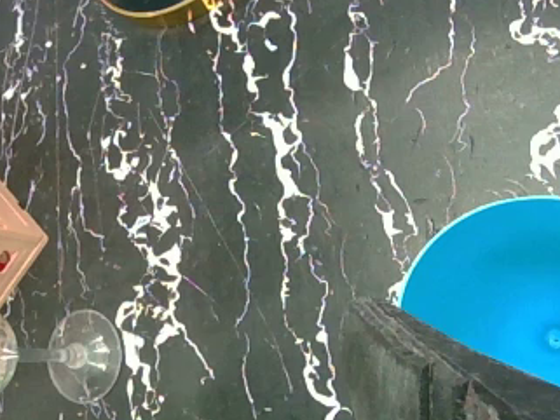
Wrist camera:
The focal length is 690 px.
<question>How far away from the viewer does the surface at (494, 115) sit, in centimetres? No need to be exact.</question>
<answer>41</answer>
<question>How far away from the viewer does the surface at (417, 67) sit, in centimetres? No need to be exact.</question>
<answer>43</answer>
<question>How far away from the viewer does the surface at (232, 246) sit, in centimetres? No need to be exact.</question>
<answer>46</answer>
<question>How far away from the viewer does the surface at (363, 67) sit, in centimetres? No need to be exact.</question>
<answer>45</answer>
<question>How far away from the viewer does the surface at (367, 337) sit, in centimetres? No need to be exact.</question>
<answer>13</answer>
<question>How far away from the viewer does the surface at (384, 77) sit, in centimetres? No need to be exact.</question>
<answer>44</answer>
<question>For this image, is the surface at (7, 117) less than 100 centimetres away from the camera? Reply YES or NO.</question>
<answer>YES.</answer>
